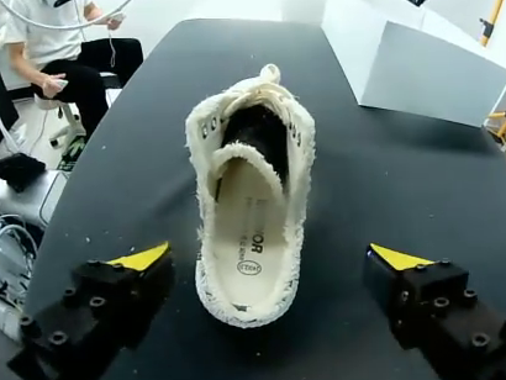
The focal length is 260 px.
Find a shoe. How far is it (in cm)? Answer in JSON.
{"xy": [249, 133], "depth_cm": 20.1}
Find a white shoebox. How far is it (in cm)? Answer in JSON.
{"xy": [406, 59], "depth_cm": 31.3}
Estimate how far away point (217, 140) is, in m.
0.183
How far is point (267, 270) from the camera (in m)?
0.168
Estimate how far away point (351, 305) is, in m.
0.182
